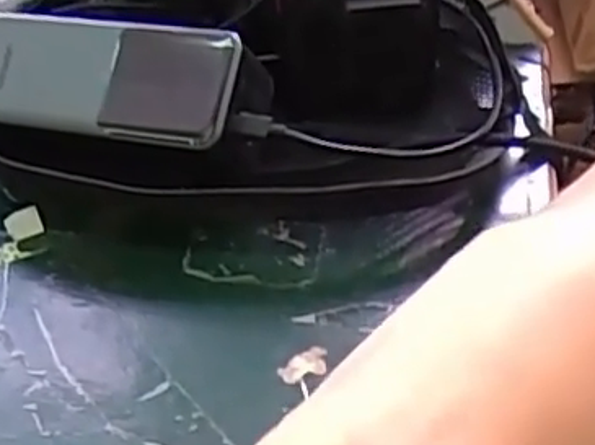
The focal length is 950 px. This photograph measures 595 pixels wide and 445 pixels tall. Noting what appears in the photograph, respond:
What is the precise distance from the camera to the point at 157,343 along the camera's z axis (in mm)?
355

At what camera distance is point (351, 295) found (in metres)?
0.38

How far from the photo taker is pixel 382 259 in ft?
1.32

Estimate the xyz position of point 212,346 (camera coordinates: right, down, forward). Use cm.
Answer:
(-3.2, 4.6, 35.3)

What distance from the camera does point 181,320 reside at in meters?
0.37

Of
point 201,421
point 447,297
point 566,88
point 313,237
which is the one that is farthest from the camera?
point 566,88

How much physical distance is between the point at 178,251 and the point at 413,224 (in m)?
0.10

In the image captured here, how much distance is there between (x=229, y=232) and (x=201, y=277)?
29mm

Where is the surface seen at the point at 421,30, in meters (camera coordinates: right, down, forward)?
(0.061, -0.096, 0.469)

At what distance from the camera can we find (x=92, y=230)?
1.363 feet

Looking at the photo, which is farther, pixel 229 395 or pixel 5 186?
pixel 5 186

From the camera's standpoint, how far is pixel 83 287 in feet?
1.27

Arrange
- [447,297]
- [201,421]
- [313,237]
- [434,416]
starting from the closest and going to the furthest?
[434,416] → [447,297] → [201,421] → [313,237]

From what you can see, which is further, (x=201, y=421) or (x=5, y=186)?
(x=5, y=186)

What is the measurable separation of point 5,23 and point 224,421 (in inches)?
8.74

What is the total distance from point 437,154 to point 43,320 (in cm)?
18.3

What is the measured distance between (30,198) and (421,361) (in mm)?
280

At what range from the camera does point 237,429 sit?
32.2cm

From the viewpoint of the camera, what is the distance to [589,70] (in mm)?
1398

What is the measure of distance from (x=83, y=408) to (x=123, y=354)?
0.03 m

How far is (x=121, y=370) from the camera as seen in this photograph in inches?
13.45

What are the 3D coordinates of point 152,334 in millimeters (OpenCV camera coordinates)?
(-55, 43, 360)
